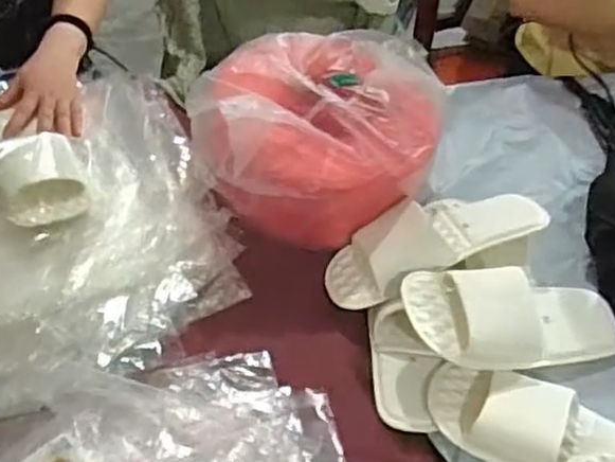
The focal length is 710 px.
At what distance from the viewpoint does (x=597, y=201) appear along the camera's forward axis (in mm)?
921

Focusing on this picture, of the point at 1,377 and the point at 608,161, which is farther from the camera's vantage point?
the point at 608,161

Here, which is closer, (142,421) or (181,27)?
(142,421)

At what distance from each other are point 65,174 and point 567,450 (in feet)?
2.044

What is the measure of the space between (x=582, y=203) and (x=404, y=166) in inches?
10.80

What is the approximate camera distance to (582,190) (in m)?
0.946

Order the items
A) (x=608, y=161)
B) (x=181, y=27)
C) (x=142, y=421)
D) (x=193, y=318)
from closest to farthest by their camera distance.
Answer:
(x=142, y=421) → (x=193, y=318) → (x=608, y=161) → (x=181, y=27)

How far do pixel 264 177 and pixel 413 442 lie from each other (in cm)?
32.1

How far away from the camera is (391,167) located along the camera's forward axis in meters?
0.807

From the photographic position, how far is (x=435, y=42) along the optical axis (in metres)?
1.486

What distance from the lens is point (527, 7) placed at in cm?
107.3

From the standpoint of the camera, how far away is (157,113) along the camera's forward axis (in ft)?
3.109

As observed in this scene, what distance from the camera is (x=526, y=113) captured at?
40.37 inches

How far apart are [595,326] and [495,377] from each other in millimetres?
148

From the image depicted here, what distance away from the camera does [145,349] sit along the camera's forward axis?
74.9 centimetres

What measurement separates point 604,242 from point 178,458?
21.63 inches

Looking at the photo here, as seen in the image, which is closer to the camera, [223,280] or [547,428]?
[547,428]

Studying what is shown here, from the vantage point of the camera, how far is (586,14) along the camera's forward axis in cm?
106.6

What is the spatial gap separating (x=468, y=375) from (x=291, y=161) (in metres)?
0.301

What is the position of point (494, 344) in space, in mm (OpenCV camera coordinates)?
(191, 116, 732)

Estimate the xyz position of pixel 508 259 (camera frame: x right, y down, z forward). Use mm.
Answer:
(237, 33, 846)

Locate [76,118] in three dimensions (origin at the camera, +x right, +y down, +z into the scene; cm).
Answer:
(-30.2, -14.8, 93.3)

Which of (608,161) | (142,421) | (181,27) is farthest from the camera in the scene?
(181,27)
